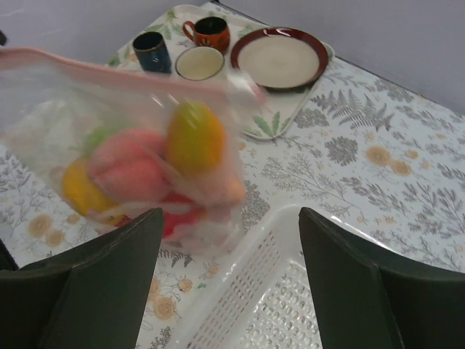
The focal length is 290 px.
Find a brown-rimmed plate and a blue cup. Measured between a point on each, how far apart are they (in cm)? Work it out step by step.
Brown-rimmed plate: pixel (283, 58), depth ≈ 61.0 cm
Blue cup: pixel (149, 45), depth ≈ 57.6 cm
Offset across the image ≈ 27.9 cm
Depth offset = 61.0 - 57.6 = 3.4 cm
Distance = √(offset across the image² + depth offset²) = √(27.9² + 3.4²) = 28.1 cm
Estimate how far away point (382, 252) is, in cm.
8.8
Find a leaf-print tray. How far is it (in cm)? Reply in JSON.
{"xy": [267, 125], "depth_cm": 53.2}
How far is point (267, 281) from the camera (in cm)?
38.3
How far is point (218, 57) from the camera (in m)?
0.508
